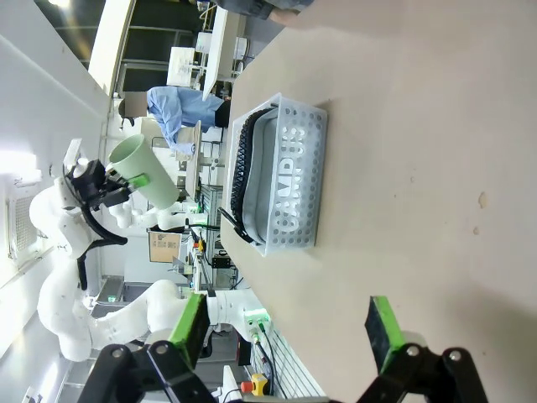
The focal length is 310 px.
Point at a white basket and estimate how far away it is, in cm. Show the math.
Position in the image: (300, 125)
Edge pixels: (266, 254), (282, 97)
Size in pixels = √((282 − 266)² + (254 − 97)²) = 158 px
Physical size ≈ 20.0 cm
Distance from the camera = focal length × physical size ÷ size in pixels = 310 × 20.0 ÷ 158 = 39.2 cm
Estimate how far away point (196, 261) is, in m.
2.220
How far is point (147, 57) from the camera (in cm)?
404.2
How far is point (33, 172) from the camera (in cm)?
260.4
